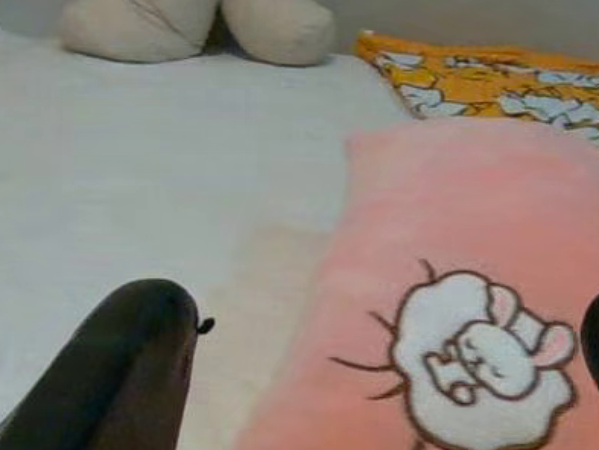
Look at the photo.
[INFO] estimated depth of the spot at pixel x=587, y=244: 28 centimetres
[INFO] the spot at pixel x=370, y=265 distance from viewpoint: 28 centimetres
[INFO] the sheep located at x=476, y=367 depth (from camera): 22 centimetres
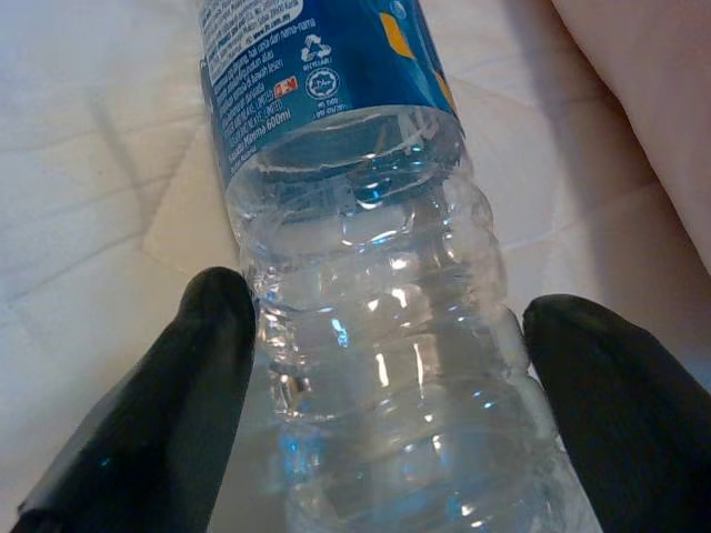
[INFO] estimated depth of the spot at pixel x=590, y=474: 8 centimetres
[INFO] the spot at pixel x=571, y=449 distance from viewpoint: 8 centimetres
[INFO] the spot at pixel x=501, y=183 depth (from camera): 16 centimetres
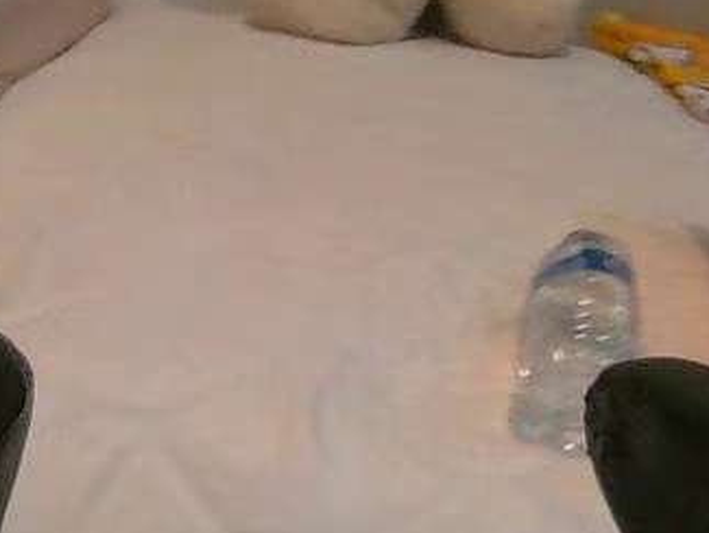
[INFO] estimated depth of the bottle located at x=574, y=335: 53 centimetres
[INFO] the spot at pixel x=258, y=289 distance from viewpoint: 58 centimetres
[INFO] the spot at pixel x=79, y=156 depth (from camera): 75 centimetres
